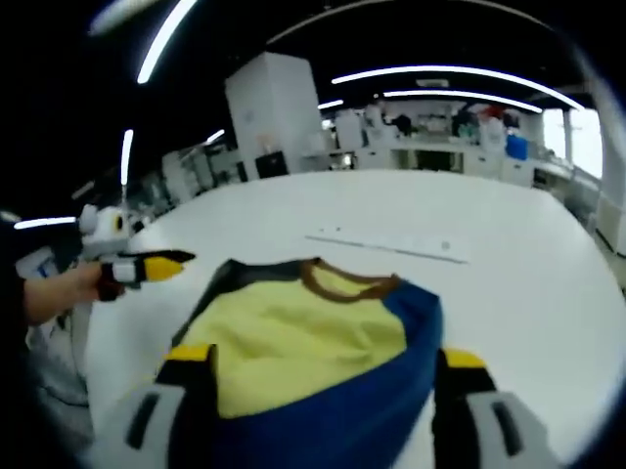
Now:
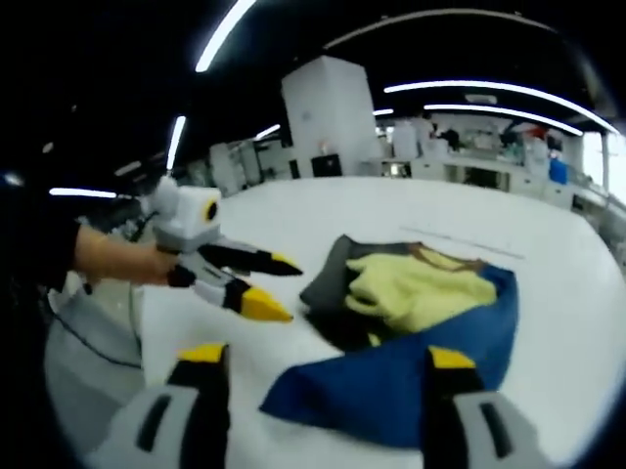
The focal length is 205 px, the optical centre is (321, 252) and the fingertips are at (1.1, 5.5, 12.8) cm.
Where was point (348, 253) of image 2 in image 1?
[226, 284]
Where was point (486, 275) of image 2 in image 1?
[397, 302]
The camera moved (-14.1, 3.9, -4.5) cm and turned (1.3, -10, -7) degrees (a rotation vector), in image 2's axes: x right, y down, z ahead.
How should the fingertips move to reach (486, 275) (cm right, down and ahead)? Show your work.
In image 1: (397, 302)
Lens distortion: too large to triangulate
Depth ≈ 23.9 cm
Right of the camera ≈ 25.3 cm
Down from the camera ≈ 3.4 cm
Offset = (right, down, depth) - fingertips = (25.3, 3.4, 23.9) - (1.1, 5.5, 12.8) = (24.2, -2.1, 11.1) cm
Is that point where the fingertips would close? no
